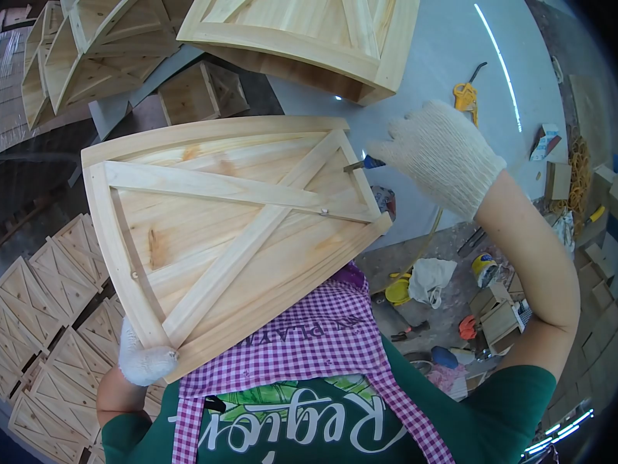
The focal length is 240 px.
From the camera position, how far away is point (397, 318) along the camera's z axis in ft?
2.141

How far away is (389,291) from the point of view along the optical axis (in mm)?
616

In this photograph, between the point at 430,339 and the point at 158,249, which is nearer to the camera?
the point at 158,249

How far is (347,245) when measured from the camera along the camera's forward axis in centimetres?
31.1

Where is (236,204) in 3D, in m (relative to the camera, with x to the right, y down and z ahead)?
(-0.076, -0.029, 0.240)

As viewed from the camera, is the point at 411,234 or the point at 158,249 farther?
the point at 411,234

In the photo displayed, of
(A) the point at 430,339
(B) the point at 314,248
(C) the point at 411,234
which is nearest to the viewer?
(B) the point at 314,248

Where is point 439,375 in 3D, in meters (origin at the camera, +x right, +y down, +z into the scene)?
(0.529, 0.550, 0.705)

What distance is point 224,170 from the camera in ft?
0.781

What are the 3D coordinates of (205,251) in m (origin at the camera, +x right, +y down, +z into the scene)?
(-0.098, 0.018, 0.209)

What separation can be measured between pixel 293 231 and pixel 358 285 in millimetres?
243

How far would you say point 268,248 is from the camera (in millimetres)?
256

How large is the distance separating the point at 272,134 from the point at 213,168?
0.096m

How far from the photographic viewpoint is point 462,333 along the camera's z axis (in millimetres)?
640

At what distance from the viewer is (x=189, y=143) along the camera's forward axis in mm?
217

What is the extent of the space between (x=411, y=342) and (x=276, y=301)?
727 millimetres

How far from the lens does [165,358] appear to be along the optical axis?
14.3cm

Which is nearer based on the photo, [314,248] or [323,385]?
[323,385]

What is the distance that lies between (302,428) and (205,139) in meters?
0.297

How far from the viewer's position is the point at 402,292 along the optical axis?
2.028ft

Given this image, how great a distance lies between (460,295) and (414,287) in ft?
0.626

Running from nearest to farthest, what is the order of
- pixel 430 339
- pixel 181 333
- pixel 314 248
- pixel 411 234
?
pixel 181 333 < pixel 314 248 < pixel 411 234 < pixel 430 339

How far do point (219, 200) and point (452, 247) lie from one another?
55.6 cm
